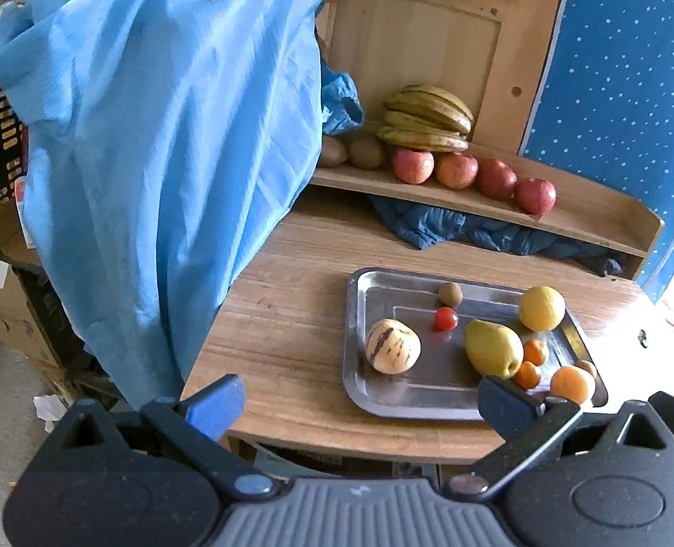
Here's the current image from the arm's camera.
lens-to-point at (228,212) distance - 36.0 cm.
the point at (438,151) range from camera - 53.3 cm.
distance camera to the point at (537,458) - 6.2 cm.
nearer the camera, the point at (120,68) or the point at (476,313) - The point at (120,68).
the point at (672,246) depth from viewpoint - 52.8 cm.
